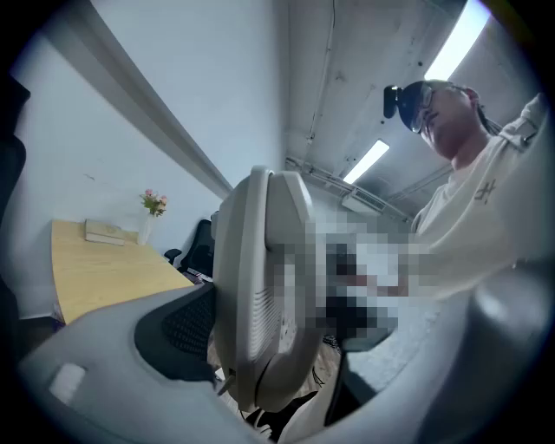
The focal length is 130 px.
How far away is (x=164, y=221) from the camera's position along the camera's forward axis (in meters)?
0.91

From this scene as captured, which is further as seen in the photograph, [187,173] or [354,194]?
[354,194]

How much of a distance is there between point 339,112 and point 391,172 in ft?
5.40

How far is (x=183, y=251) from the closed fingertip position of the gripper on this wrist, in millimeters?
1591

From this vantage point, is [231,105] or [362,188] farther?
[362,188]

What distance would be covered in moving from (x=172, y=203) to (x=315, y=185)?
12.232 ft

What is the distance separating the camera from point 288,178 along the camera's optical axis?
2.90 inches

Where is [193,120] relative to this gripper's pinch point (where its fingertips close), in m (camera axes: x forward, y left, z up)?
(0.505, 0.526, 0.680)

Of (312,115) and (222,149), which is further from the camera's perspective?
(312,115)

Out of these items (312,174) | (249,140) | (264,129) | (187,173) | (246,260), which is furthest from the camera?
(312,174)

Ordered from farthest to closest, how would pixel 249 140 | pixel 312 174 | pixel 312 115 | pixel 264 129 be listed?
pixel 312 174 > pixel 312 115 > pixel 264 129 > pixel 249 140

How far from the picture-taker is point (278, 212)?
7.1cm

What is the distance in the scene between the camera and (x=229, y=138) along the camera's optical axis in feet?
3.33

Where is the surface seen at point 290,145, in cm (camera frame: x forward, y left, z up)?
(269.0, -30.9, 168.9)

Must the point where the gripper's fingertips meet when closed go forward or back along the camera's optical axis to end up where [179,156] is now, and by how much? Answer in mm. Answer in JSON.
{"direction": "forward", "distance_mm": 690}

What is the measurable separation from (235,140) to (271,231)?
1.35 metres

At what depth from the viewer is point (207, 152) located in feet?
2.86

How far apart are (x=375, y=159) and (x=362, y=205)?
5.981 ft

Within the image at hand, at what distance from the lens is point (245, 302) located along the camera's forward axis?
0.188 feet

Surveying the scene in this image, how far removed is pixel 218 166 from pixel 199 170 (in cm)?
19.8

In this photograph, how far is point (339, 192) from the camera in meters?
3.71

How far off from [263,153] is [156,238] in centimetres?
169.6

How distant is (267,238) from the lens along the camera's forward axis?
0.232 feet

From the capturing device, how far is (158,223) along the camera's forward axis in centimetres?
85.0

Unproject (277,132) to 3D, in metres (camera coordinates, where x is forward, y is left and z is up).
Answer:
(1.891, 0.001, 1.435)

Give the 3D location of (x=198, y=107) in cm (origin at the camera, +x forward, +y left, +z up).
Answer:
(58.9, 49.0, 70.1)

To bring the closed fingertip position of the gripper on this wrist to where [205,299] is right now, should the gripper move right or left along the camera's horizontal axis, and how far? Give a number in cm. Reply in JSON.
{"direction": "left", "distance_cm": 4.8}
